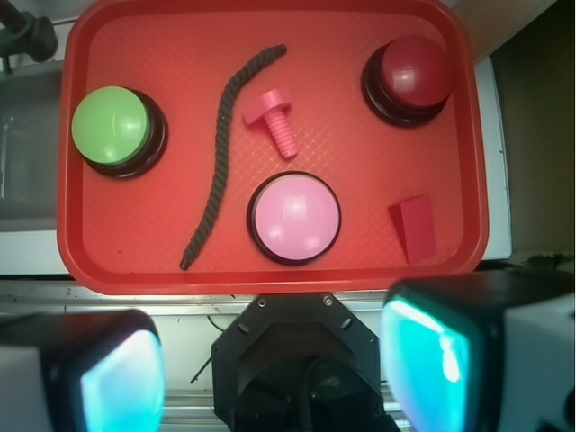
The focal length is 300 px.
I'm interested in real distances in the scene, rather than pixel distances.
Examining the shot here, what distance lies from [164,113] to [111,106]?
4.9 centimetres

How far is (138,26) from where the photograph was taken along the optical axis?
0.289m

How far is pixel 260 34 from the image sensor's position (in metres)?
0.291

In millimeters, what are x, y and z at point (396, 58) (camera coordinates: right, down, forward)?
(111, -146, 259)

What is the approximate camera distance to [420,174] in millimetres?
290

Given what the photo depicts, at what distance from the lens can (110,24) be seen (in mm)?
289

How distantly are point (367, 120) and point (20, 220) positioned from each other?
1.236ft

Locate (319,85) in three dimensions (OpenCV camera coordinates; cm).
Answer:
(4.6, -13.4, 29.0)

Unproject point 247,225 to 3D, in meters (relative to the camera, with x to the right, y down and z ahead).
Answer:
(-0.025, 0.005, 0.276)

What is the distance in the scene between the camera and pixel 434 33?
29.3 cm

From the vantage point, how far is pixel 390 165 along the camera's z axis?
0.289 meters

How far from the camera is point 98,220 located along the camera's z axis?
0.934 feet

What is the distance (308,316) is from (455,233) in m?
0.169

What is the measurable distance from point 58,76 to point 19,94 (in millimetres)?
52

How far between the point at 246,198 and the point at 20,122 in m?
0.266

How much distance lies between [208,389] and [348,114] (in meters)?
0.305

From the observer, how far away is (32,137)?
0.982 ft

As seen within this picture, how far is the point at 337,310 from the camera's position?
10.73 inches
